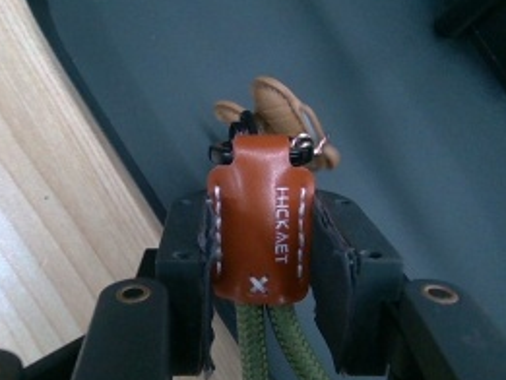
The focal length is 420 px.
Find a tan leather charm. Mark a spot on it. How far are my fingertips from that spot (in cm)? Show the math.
Where the fingertips would meet: at (257, 225), depth ~ 11.2 cm
Tan leather charm: at (260, 189), depth ~ 8.9 cm
Ahead = object depth - fingertip depth = 8.9 - 11.2 = -2.3 cm
Right of the fingertips ~ -0.1 cm
Down from the fingertips ~ -0.9 cm
Straight-line distance = sqrt(ahead**2 + right**2 + down**2) = sqrt((-2.3)**2 + (-0.1)**2 + (-0.9)**2) = 2.5 cm
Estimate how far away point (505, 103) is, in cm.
17.6
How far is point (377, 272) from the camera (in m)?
0.07
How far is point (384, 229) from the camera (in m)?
0.17
